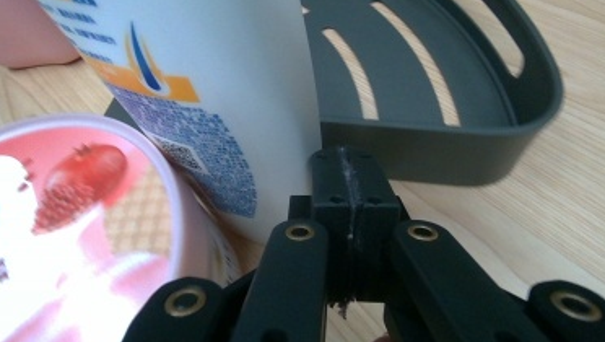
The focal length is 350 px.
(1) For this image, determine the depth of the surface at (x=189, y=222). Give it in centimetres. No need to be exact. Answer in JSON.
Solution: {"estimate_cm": 9}
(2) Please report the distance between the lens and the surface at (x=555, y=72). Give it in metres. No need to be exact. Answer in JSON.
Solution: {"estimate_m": 0.14}
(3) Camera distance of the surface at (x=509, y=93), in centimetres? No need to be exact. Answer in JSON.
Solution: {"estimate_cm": 17}
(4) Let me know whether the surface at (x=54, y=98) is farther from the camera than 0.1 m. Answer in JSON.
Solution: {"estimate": true}
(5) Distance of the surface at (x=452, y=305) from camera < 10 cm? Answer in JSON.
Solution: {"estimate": true}
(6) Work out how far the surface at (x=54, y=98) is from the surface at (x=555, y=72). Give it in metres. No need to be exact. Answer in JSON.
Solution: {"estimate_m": 0.27}
